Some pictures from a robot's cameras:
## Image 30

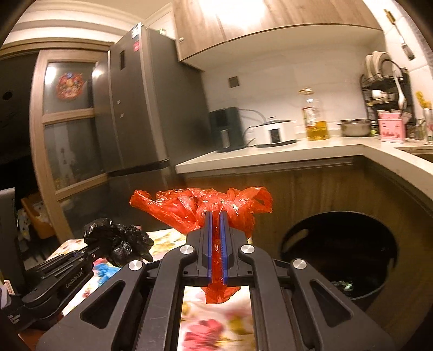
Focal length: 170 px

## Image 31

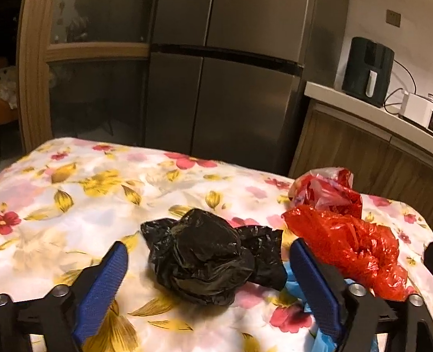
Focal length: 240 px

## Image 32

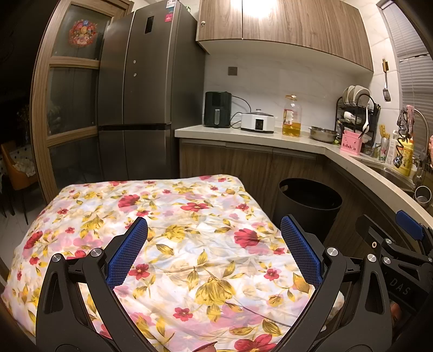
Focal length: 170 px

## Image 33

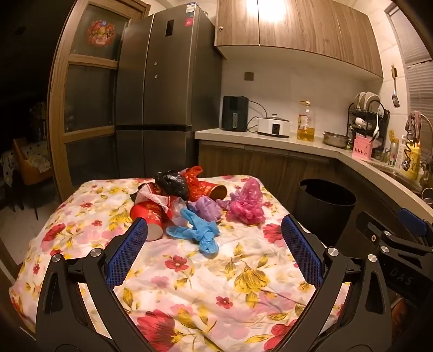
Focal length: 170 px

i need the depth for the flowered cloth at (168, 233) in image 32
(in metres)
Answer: The flowered cloth at (168, 233) in image 32 sits about 0.358 meters away.
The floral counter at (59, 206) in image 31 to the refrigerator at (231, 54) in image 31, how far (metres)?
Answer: That's roughly 0.724 meters.
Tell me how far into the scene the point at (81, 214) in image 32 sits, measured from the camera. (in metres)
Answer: Roughly 0.353 meters.
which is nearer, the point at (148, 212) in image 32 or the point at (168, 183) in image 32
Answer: I'd say the point at (148, 212) in image 32.
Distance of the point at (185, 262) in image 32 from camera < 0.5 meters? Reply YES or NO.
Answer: YES
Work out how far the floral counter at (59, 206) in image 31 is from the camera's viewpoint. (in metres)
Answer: The depth is 0.206 meters.
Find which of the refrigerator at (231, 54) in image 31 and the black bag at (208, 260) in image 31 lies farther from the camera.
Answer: Probably the refrigerator.
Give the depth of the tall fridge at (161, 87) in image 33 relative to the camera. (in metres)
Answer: 0.949 meters, roughly.
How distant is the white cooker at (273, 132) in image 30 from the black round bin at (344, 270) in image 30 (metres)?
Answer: Somewhere around 0.803 meters.
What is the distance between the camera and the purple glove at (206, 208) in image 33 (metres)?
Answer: 0.387 meters from the camera.
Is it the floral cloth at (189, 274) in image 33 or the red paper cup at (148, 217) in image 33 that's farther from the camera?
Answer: The red paper cup sits farther back.
